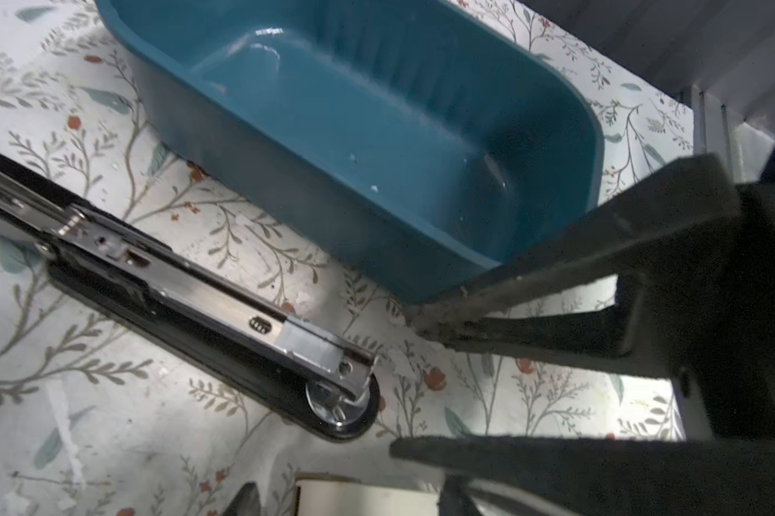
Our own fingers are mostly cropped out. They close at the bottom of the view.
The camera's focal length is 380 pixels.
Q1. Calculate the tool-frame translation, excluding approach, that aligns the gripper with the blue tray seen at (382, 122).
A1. Right by 2.8 cm / up by 6.7 cm.

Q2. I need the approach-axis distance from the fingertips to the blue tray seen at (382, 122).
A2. Approx. 22.0 cm.

